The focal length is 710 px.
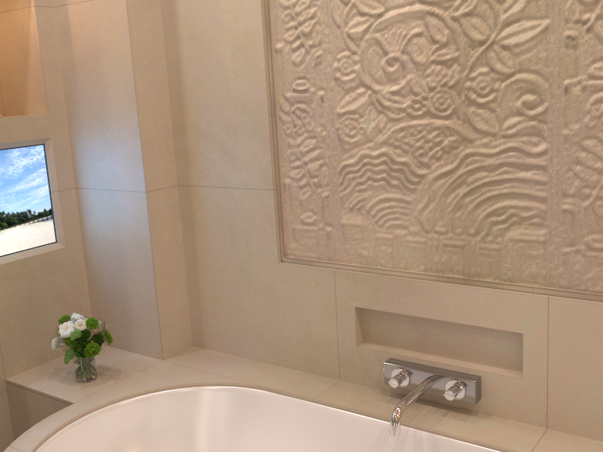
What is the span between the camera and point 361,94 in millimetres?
2019

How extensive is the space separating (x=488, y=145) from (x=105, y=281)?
1474 millimetres

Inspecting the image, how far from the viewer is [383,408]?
203 centimetres

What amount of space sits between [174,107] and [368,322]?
0.98 meters

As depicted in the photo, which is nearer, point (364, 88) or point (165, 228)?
point (364, 88)

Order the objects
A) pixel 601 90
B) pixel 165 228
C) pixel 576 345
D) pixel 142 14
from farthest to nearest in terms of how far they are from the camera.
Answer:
pixel 165 228
pixel 142 14
pixel 576 345
pixel 601 90

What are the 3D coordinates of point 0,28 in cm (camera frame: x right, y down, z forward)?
(-109, -71, 251)

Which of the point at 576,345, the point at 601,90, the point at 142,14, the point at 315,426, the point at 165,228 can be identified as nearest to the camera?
the point at 601,90

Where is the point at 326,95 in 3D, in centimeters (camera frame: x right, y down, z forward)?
(7, -39, 209)

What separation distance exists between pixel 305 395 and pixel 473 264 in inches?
25.6

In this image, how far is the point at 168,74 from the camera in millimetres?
2397

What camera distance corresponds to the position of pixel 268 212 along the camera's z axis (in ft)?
7.44

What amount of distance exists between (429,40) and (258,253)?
0.88 metres

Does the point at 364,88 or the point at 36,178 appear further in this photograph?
the point at 36,178

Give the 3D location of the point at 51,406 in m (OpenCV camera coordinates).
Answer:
(-0.80, 0.58, 2.26)

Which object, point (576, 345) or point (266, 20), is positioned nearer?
point (576, 345)

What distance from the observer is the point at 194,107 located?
7.74 feet

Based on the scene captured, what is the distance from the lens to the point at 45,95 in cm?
244

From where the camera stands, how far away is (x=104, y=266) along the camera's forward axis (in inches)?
101

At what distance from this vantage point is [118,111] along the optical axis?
2.36 meters

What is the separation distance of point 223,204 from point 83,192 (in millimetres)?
558

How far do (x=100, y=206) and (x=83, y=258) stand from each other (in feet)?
0.79

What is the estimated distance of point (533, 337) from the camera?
72.7 inches
